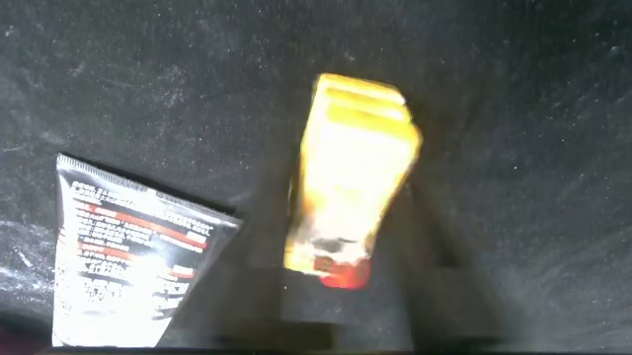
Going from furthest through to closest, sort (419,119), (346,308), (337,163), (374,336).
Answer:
(374,336)
(346,308)
(419,119)
(337,163)

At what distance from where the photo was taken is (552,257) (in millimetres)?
154

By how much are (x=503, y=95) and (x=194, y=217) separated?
0.419ft

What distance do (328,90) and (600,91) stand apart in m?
0.09

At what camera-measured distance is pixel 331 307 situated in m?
0.19

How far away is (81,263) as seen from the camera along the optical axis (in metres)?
0.14

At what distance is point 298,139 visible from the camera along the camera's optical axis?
0.12m

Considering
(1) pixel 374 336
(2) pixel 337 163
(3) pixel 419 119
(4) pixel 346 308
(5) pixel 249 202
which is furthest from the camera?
(1) pixel 374 336

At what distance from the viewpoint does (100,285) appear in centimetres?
14.1

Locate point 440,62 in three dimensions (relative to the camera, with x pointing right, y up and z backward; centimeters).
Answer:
(3.9, 3.6, -9.8)

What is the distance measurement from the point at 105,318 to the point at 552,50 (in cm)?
20.2

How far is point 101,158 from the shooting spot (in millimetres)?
126

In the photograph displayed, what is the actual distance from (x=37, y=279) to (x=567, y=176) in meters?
0.27

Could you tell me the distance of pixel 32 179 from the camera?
0.14m

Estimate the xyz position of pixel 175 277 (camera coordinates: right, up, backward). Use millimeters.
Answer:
(-63, -44, -146)

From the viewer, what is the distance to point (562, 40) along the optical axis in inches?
3.64

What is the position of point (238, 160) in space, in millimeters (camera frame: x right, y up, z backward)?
(-29, 8, -125)

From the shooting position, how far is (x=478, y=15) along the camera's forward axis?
0.09 m

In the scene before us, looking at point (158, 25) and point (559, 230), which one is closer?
point (158, 25)

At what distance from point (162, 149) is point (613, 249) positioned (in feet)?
0.68

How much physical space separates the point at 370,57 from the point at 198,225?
0.326 ft

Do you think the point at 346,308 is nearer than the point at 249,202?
No

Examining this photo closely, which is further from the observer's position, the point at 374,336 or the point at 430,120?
the point at 374,336
